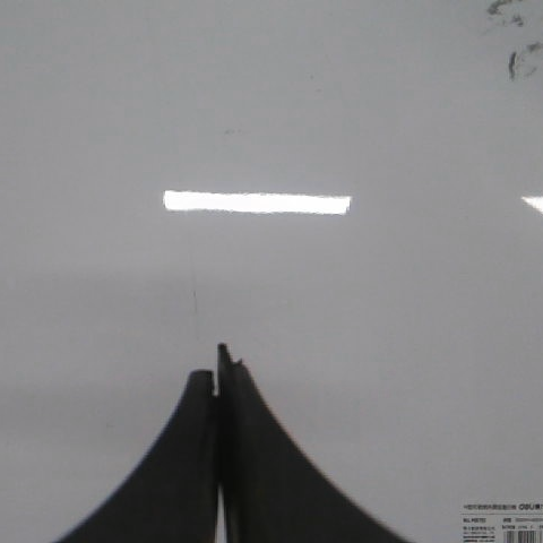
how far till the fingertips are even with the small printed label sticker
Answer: 0.136 m
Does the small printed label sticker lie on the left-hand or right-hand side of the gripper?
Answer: right
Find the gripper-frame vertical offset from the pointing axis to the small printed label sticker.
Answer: down: 0.168 m
